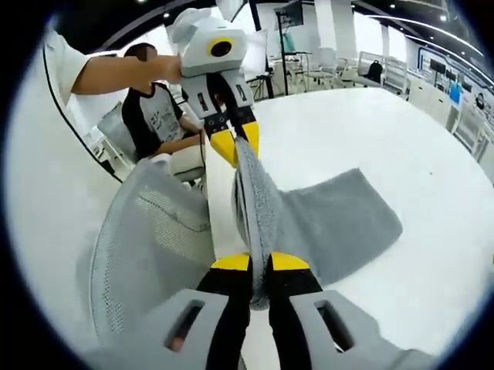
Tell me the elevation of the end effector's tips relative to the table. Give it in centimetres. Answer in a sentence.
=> The fingertips are 14.1 cm off the table.
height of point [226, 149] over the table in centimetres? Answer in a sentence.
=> Relative to the table, the height of point [226, 149] is 17.4 cm.
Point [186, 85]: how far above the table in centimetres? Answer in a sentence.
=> Relative to the table, the height of point [186, 85] is 24.7 cm.
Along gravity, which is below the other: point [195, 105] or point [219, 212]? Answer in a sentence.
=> Of point [195, 105] and point [219, 212], point [219, 212] is lower.
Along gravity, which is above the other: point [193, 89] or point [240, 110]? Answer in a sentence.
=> Of point [193, 89] and point [240, 110], point [193, 89] is higher.
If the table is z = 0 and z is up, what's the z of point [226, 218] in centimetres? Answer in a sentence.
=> Relative to the table, the height of point [226, 218] is 0.0 cm.
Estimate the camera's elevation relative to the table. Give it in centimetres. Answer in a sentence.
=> The lens's height over the table is 27.2 cm.
